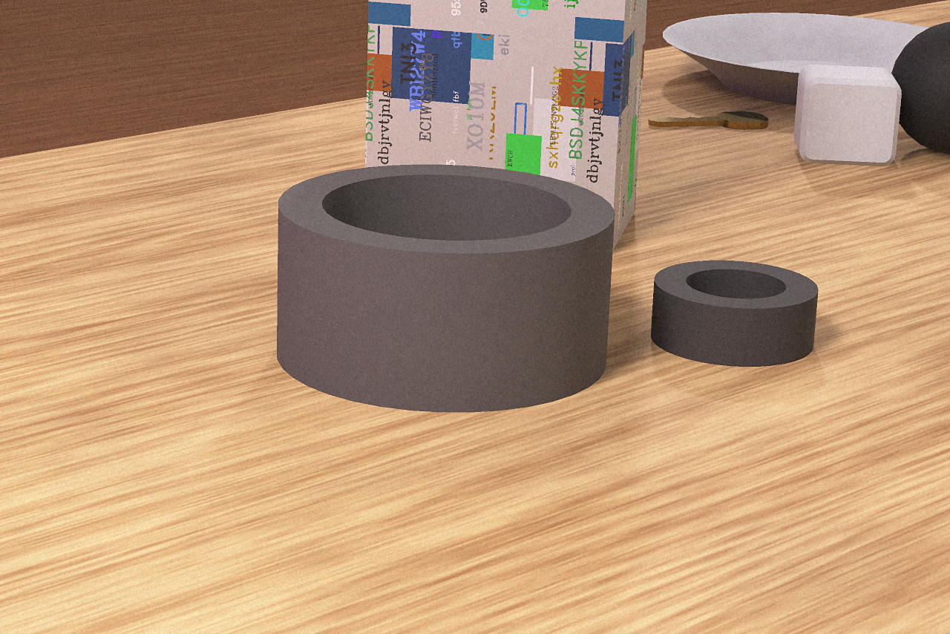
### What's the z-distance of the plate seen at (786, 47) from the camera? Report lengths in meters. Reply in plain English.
From where the picture was taken, the plate seen at (786, 47) is about 1.164 m away.

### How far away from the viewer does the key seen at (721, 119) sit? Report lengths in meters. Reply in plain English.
From the viewpoint of this photo, the key seen at (721, 119) is 1.028 m away.

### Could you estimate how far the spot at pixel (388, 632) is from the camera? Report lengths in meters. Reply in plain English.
The spot at pixel (388, 632) is at a depth of 0.526 m.

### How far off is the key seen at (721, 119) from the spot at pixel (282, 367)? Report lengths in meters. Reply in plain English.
The straight-line distance between the spot at pixel (282, 367) and the key seen at (721, 119) is 0.387 m.

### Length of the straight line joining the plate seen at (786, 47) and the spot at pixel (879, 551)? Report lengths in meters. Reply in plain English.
A straight line from the plate seen at (786, 47) to the spot at pixel (879, 551) would be 0.618 m long.

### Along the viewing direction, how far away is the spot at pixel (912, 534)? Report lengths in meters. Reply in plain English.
Relative to the camera, the spot at pixel (912, 534) sits at a depth of 0.591 m.

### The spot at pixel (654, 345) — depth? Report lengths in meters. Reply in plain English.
The spot at pixel (654, 345) has a depth from the camera of 0.730 m.

